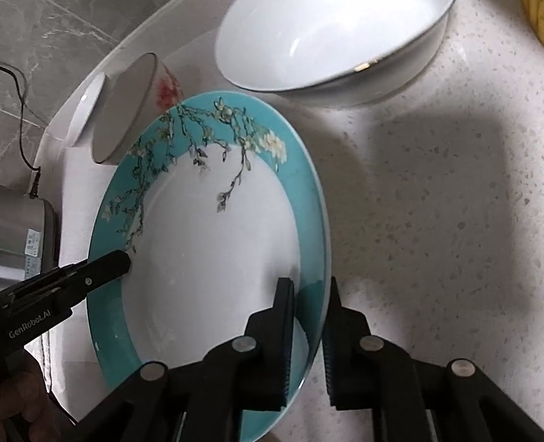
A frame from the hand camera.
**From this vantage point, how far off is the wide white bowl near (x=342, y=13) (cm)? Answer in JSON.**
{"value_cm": 18.4}

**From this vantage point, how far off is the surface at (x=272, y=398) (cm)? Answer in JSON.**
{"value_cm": 6.8}

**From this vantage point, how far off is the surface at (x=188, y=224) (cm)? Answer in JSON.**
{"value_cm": 20.0}

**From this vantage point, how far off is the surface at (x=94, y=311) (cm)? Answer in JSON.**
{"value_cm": 19.9}

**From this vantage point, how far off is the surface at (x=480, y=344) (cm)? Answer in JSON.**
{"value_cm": 10.8}

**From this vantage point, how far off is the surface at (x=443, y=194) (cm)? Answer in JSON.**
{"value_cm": 13.3}

